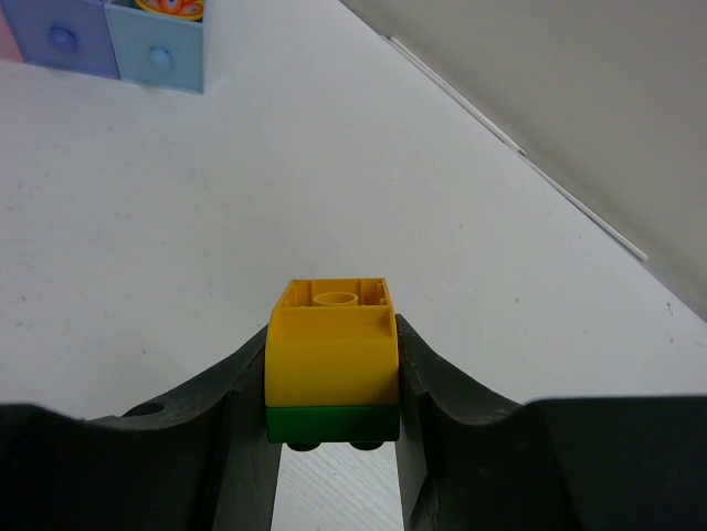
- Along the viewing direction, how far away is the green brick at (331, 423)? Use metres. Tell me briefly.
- 0.104 m or so.
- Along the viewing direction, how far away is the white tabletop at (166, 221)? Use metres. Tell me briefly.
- 0.358 m or so.
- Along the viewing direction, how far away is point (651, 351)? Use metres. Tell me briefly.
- 0.465 m or so.
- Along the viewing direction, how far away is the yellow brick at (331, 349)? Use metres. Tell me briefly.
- 0.102 m or so.
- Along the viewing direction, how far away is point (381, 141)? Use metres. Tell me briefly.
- 0.467 m or so.
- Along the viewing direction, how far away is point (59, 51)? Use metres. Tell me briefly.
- 0.369 m or so.
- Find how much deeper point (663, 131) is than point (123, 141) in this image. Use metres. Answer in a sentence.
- The gap is 0.065 m.
